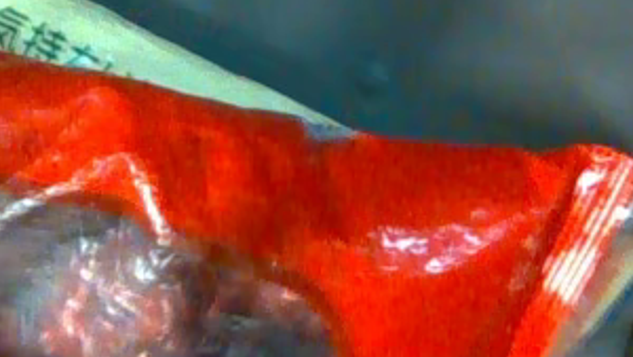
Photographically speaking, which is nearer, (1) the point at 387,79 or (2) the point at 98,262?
(2) the point at 98,262

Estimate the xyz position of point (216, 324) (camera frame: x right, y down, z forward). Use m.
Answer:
(-0.014, 0.020, 0.096)

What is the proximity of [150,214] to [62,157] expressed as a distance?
0.015 m

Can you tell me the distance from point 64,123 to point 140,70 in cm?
1.9

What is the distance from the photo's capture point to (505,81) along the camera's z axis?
138 mm

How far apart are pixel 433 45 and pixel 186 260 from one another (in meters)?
0.070

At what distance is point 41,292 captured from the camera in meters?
0.095

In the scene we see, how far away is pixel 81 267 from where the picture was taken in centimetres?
9.5

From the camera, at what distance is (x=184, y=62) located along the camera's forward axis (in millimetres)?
115

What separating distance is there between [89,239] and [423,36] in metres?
0.076

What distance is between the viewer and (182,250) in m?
0.094

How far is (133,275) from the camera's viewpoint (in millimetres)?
94

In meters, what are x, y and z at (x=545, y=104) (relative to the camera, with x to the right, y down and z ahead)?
(0.046, -0.015, 0.139)

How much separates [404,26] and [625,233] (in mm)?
62

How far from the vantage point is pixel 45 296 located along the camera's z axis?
0.095 m

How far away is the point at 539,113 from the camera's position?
0.139 metres

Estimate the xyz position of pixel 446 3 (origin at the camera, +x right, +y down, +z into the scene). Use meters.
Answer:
(0.026, -0.035, 0.134)

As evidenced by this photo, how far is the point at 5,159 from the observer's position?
95 mm

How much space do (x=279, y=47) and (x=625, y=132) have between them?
0.235 feet
